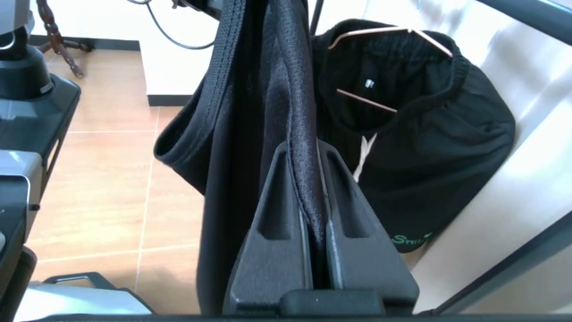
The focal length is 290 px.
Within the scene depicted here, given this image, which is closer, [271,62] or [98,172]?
[271,62]

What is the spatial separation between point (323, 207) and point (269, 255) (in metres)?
0.026

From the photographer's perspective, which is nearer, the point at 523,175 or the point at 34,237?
the point at 523,175

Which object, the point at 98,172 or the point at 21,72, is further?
the point at 98,172

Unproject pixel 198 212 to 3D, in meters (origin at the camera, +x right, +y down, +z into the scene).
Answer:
(-0.404, 0.243, 1.358)

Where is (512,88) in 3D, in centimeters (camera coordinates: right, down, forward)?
(36.2, -11.6, 45.1)

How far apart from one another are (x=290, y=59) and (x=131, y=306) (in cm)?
95.8

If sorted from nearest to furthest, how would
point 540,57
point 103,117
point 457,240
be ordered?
1. point 540,57
2. point 457,240
3. point 103,117

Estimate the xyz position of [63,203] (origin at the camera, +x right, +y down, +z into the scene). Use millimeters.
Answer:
(-986, 190, 1264)

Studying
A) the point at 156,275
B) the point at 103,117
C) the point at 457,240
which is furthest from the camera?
the point at 103,117

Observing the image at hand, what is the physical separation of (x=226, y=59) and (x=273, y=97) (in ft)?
0.090

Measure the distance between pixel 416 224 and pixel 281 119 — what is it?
0.576m

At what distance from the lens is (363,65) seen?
491 millimetres

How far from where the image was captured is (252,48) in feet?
0.444

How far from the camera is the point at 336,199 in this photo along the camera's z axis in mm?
99

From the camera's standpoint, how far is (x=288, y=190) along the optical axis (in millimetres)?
101

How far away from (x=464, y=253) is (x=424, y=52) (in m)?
0.412

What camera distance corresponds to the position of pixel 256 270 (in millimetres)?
75

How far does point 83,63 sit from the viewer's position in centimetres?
202.6

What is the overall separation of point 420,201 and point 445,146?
0.451 ft

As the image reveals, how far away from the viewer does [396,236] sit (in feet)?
2.129

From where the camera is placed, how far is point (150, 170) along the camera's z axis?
1.477m

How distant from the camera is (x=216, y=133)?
140mm
